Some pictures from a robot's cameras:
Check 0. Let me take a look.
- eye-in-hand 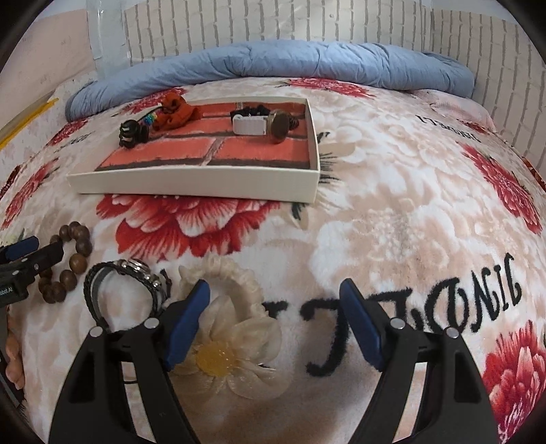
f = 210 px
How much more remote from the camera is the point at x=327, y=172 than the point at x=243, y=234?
5.5 centimeters.
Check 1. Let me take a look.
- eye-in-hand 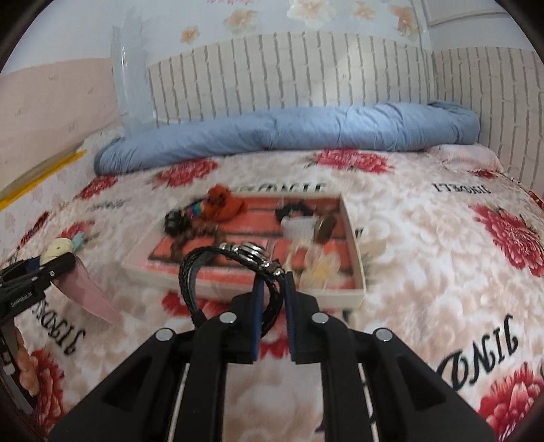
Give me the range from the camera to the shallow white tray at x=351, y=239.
28.9 centimeters.
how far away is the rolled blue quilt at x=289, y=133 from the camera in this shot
74.3 centimeters.
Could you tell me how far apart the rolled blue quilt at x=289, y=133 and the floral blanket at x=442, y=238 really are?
63.7 centimeters.
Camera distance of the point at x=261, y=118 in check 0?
23.3 centimeters.
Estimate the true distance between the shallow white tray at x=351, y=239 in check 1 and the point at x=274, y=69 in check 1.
109.9 centimeters.
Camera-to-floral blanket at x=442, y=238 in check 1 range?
27.8 centimeters.
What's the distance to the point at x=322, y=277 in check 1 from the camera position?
23.7 centimeters.
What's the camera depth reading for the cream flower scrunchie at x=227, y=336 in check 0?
8.8 centimeters.
